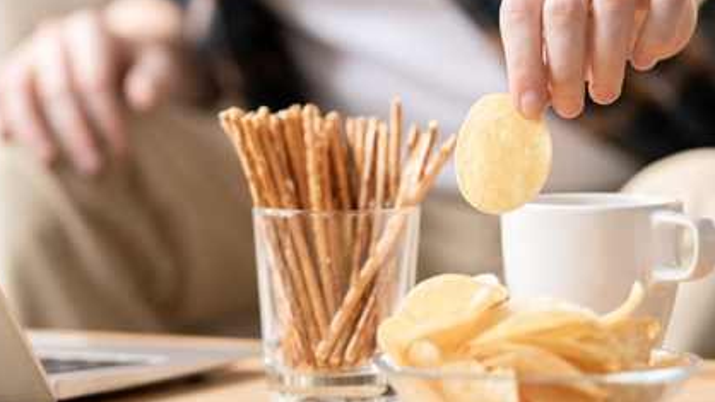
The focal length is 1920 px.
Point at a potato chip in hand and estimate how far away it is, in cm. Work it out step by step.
Pixel: (502, 156)
Edges: (500, 212), (502, 94)
Size in pixels = √((502 - 500)² + (212 - 94)²) = 118 px
Actual size ≈ 5.2 cm
Distance = focal length · actual size / size in pixels = 1920 · 5.2 / 118 = 84.6 cm
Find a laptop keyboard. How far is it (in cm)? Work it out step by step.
Pixel: (82, 363)
Edges: (43, 365), (147, 361)
Size in pixels = √((147 - 43)² + (365 - 361)²) = 104 px
Actual size ≈ 5.7 cm
Distance = focal length · actual size / size in pixels = 1920 · 5.7 / 104 = 105.2 cm
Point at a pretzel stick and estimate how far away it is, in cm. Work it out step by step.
Pixel: (274, 245)
Edges: (233, 108), (308, 365)
Size in pixels = √((308 - 233)² + (365 - 108)²) = 268 px
Actual size ≈ 12.9 cm
Distance = focal length · actual size / size in pixels = 1920 · 12.9 / 268 = 92.4 cm
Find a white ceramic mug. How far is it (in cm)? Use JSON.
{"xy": [606, 250], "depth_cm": 88.5}
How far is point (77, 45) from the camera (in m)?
1.555
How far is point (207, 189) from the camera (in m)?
1.584
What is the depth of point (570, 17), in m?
0.824
